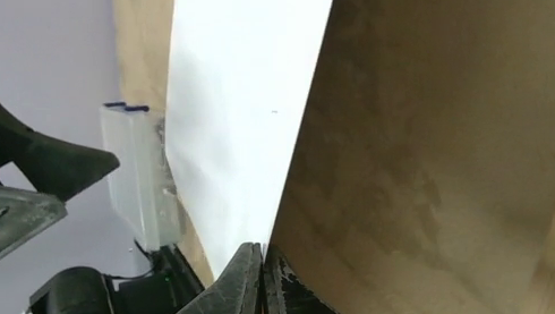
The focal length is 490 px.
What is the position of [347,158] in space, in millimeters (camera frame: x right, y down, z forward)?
(32, 1, 229)

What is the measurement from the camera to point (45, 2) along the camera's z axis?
2.170 feet

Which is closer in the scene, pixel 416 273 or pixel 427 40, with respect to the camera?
pixel 427 40

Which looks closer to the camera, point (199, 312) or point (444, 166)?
point (199, 312)

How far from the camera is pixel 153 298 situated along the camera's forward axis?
0.519m

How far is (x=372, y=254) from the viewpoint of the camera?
0.222 meters

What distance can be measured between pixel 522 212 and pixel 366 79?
0.280ft

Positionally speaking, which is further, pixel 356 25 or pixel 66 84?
pixel 66 84

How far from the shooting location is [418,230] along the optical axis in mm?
193

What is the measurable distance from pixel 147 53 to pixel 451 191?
440 millimetres

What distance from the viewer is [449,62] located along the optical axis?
6.62 inches

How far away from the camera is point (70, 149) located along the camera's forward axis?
381 mm

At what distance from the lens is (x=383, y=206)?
0.211 m

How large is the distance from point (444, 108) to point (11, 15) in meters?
0.651

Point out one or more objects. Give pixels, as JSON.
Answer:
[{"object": "white sheet", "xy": [255, 60]}]

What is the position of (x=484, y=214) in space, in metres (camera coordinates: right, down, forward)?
(0.068, 0.019, 0.163)

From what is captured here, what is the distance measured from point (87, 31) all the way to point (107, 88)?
0.284 feet

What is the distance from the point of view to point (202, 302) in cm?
9.4
